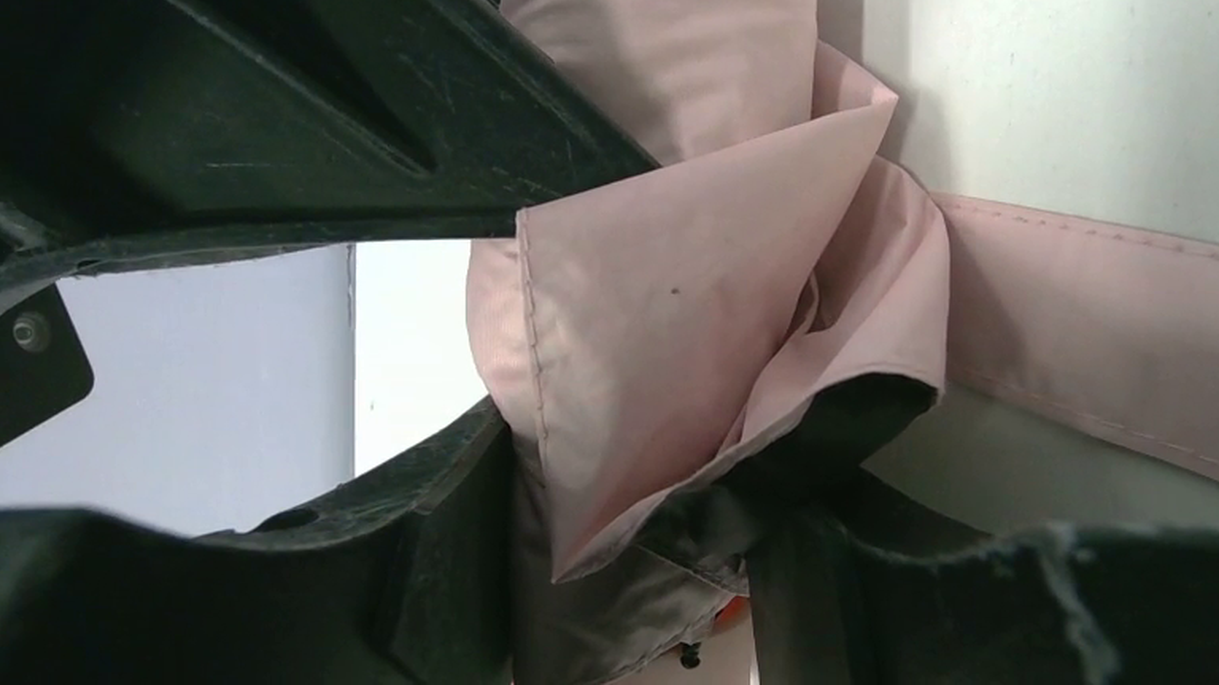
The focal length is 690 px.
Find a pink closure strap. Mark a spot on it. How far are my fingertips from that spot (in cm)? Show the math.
Where the fingertips would meet: pixel (645, 388), depth ≈ 14.9 cm
Pink closure strap: pixel (1145, 334), depth ≈ 9.1 cm
Ahead = object depth − fingertip depth = 9.1 − 14.9 = -5.8 cm
Right of the fingertips ≈ 6.9 cm
Down from the fingertips ≈ -1.3 cm
Total distance = √(ahead² + right² + down²) = √((-5.8)² + 6.9² + (-1.3)²) = 9.1 cm
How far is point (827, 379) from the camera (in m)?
0.09
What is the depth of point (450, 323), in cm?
35.6
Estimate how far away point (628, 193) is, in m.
0.10
